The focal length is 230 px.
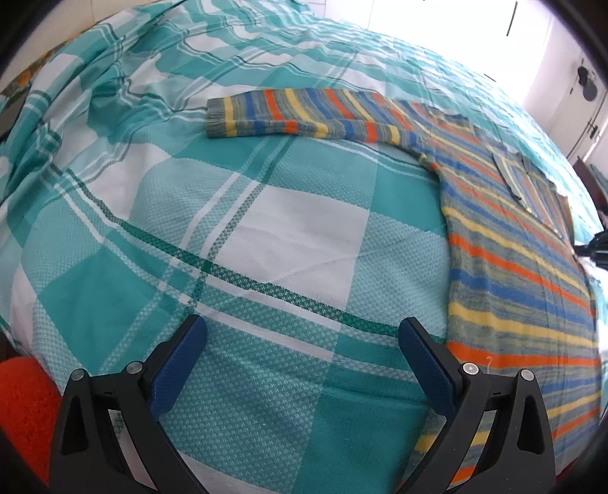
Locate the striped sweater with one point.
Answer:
(509,266)

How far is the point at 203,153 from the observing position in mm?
177

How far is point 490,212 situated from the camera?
0.176 meters

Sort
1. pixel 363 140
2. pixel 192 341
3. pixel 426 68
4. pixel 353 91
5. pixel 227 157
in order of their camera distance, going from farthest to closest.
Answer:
pixel 426 68 → pixel 353 91 → pixel 363 140 → pixel 227 157 → pixel 192 341

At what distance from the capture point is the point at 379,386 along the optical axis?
0.097 m

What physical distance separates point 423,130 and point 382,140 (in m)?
0.091

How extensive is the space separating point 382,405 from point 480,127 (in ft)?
1.617

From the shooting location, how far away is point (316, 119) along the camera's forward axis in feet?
0.713

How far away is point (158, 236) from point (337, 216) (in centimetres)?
11.8

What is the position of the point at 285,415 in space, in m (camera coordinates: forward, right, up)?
(0.085, -0.007, -0.073)

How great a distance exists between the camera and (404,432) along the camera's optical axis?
8.3 cm

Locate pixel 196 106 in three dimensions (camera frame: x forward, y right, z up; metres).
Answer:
(0.226, -0.130, 0.178)

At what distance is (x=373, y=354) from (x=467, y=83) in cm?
99.8

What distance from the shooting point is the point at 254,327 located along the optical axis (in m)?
0.108

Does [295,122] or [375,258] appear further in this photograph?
[295,122]

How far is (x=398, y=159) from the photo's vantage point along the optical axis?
0.200 meters

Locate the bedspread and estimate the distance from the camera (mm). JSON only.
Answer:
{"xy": [243, 236], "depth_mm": 135}

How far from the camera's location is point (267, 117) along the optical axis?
21.2 cm

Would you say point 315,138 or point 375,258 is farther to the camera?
point 315,138
